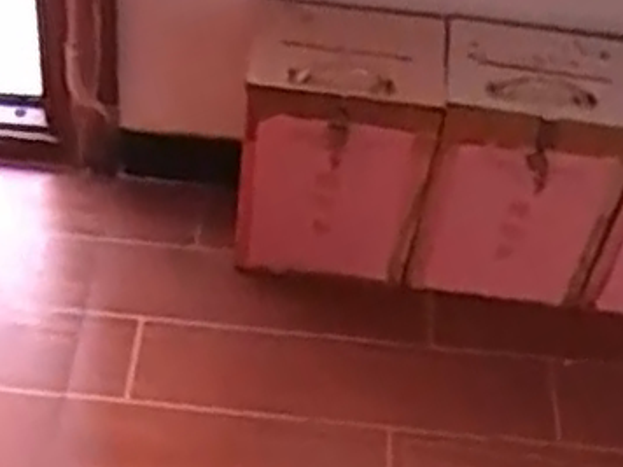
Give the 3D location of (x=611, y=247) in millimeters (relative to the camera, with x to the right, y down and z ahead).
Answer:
(413, 20, 1570)

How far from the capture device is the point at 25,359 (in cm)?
152.4

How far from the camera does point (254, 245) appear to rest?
1.619 m

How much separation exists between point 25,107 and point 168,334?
1.556 ft

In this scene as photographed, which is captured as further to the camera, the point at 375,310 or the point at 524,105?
the point at 375,310

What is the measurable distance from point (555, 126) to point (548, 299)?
0.989ft

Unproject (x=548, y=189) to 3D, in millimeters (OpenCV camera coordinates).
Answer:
(316, -58, 1516)

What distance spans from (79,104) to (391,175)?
488 millimetres

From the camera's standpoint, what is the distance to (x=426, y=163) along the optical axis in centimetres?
149.7

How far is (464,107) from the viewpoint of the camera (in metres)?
1.423

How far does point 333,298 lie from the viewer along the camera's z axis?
5.378 ft

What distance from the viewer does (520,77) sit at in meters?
1.467

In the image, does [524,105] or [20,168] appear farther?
[20,168]

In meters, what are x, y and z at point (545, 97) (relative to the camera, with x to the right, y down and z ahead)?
(0.297, -0.174, 1.452)

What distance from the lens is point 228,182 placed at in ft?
5.715

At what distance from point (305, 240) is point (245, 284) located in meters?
0.111

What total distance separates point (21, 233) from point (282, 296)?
0.426 metres

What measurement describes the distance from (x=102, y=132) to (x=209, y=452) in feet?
1.761

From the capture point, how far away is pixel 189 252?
1.638 m

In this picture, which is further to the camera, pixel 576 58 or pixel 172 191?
pixel 172 191

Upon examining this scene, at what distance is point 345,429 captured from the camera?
4.929ft
